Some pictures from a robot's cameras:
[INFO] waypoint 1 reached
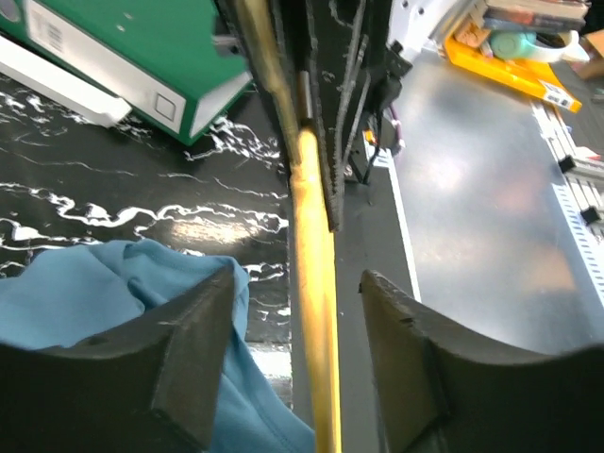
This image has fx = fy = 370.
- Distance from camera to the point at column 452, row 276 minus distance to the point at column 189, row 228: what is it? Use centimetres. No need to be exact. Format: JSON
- {"estimate_cm": 9}
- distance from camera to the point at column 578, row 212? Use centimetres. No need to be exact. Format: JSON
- {"estimate_cm": 64}
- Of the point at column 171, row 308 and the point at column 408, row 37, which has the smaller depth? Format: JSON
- {"estimate": "point at column 171, row 308"}
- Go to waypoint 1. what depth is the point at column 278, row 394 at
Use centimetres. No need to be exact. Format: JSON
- {"estimate_cm": 34}
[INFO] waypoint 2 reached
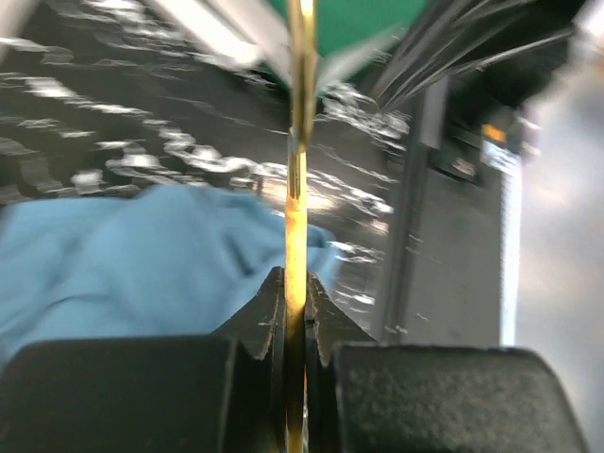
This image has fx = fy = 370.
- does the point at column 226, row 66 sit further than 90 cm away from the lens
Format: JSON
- {"estimate": false}
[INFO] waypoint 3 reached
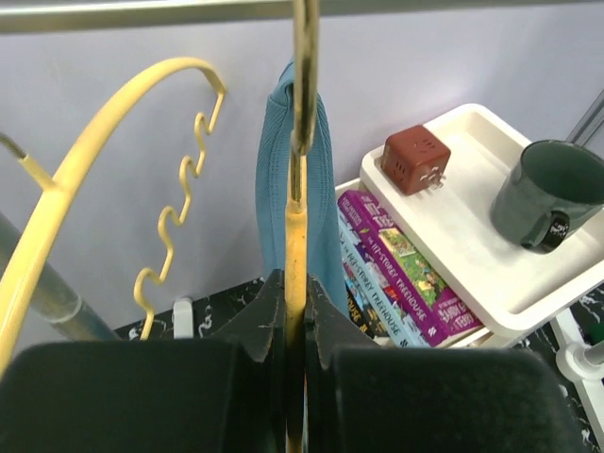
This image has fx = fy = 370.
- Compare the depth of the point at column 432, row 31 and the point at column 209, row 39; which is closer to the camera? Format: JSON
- {"estimate": "point at column 209, row 39"}
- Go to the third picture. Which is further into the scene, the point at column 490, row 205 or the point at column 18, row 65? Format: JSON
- {"estimate": "point at column 490, row 205"}
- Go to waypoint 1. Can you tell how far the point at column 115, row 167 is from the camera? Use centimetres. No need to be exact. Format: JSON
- {"estimate_cm": 39}
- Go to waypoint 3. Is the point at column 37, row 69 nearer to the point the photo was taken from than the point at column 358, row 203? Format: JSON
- {"estimate": true}
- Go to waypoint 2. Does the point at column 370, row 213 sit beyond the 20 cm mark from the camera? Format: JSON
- {"estimate": true}
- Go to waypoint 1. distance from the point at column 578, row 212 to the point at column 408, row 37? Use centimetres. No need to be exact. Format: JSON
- {"estimate_cm": 49}
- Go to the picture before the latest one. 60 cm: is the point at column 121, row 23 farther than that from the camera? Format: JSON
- {"estimate": false}
